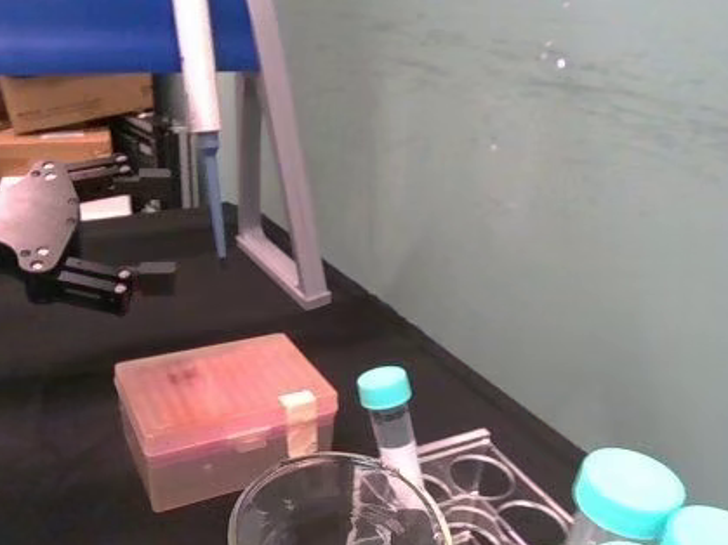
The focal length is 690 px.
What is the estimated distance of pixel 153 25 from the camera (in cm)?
49.7

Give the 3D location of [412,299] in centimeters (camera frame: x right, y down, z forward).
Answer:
(7.2, 4.2, 105.3)

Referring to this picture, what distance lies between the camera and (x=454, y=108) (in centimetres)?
89.7

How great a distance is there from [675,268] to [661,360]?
97mm

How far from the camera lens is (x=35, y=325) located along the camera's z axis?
1.775 feet

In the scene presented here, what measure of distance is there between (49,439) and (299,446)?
162mm

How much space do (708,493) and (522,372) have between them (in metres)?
0.253

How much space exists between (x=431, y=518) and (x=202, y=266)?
1.839 feet

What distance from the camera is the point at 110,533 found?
35.1 cm

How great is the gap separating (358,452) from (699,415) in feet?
1.338

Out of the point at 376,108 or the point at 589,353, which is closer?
the point at 589,353

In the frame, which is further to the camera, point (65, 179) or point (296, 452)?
point (296, 452)

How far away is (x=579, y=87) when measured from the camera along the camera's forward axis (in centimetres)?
73.5

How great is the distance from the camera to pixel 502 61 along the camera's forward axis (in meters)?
0.817

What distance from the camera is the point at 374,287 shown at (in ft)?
3.737

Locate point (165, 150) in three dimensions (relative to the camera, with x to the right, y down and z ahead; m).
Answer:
(-0.457, -0.283, 1.557)

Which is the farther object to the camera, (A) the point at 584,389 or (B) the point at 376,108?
(B) the point at 376,108

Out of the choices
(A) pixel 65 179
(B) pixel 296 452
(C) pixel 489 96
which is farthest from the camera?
(C) pixel 489 96

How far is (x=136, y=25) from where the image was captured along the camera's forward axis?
19.31 inches

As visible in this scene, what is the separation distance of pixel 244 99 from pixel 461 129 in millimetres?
369

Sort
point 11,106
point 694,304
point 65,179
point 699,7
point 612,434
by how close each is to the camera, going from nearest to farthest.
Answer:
point 65,179
point 699,7
point 694,304
point 612,434
point 11,106

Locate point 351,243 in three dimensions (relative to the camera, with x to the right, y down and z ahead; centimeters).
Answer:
(-2.3, -4.8, 117.9)

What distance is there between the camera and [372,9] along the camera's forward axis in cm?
101.2
